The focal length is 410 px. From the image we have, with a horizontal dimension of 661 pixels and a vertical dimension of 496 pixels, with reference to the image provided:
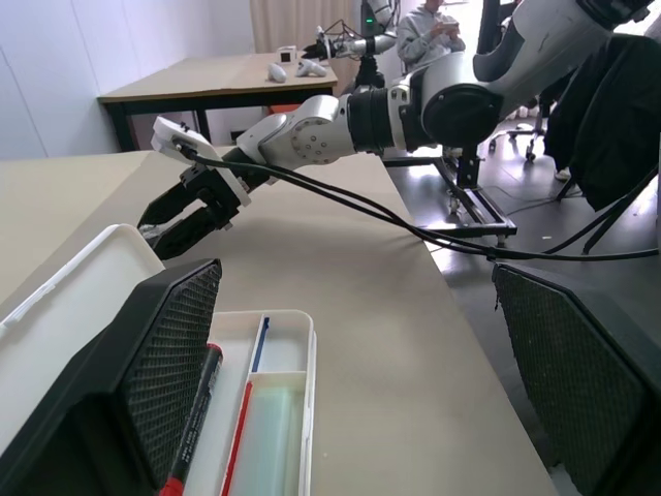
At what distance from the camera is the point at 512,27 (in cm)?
31.6

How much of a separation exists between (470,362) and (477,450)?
0.07m

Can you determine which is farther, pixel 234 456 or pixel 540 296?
pixel 234 456

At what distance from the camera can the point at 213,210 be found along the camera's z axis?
399mm

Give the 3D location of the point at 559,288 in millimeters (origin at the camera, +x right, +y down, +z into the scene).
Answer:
(44, 7, 78)

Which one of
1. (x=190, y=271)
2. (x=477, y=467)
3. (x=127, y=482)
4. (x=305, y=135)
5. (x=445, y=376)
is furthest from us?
(x=305, y=135)

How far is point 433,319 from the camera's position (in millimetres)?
311

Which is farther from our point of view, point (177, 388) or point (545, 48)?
point (545, 48)

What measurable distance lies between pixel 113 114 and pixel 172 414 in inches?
53.68

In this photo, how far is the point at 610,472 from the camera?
63mm

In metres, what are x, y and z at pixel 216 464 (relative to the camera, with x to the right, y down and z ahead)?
(-0.059, 0.112, 0.212)

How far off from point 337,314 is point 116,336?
26.2 centimetres

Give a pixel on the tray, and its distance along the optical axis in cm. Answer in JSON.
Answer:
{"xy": [302, 342], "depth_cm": 28.9}

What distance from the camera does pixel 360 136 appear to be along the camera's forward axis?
391 mm

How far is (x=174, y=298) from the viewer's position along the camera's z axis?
7.4 cm

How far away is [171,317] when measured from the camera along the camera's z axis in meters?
0.07

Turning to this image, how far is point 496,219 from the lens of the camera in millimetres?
1531

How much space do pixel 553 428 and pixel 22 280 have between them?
0.47 m

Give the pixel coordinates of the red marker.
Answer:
(197, 397)
